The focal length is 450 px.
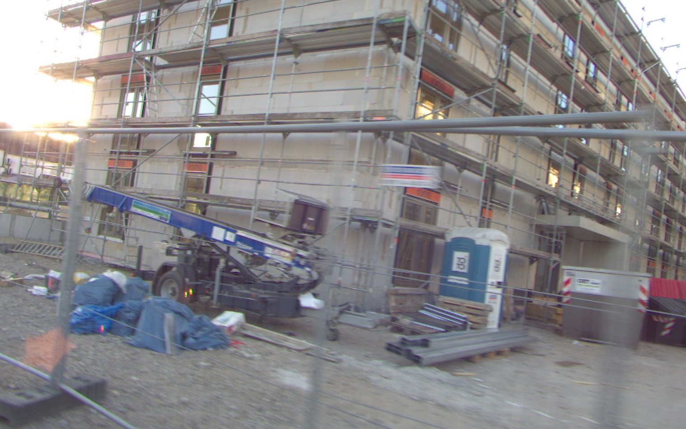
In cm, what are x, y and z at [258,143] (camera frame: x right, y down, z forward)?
(-232, -185, 1237)

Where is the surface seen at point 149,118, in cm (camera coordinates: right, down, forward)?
(-571, -273, 1344)

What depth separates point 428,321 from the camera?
354 inches

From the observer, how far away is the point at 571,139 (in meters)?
1.54

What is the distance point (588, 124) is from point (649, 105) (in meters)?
0.26

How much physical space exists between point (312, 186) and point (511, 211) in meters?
7.45

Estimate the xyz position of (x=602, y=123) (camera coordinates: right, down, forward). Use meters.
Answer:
(0.82, -0.28, 1.42)

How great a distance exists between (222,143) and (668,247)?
25.1 metres

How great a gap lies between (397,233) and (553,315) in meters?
7.98

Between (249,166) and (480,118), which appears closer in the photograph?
(480,118)

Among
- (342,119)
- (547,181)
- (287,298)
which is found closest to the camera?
(342,119)

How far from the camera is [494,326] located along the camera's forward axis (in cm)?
1003

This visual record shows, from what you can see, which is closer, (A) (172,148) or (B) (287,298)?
(B) (287,298)

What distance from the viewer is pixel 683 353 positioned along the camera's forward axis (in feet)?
37.8

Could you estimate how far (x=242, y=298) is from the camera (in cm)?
748

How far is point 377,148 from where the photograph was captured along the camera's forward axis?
10.7 m

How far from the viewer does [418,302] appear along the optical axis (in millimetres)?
11833

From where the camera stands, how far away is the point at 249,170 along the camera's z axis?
40.8 feet

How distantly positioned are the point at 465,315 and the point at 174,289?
19.2 feet

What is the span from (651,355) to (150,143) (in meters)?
15.2

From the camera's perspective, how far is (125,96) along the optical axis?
16.0 m

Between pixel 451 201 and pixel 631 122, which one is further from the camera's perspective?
pixel 451 201

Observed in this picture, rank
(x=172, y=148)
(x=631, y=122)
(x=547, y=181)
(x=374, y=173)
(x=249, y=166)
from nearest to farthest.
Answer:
1. (x=631, y=122)
2. (x=374, y=173)
3. (x=249, y=166)
4. (x=172, y=148)
5. (x=547, y=181)
